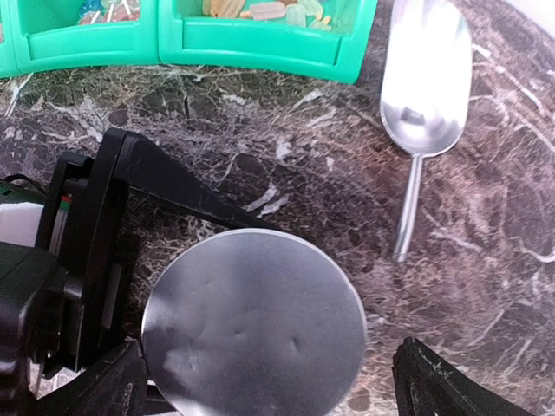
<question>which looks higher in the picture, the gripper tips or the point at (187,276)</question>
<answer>the point at (187,276)</answer>
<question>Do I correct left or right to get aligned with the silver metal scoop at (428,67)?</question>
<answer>right</answer>
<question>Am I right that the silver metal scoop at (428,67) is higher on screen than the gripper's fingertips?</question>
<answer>yes</answer>
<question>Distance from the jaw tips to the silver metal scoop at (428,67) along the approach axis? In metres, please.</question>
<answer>about 0.115 metres</answer>
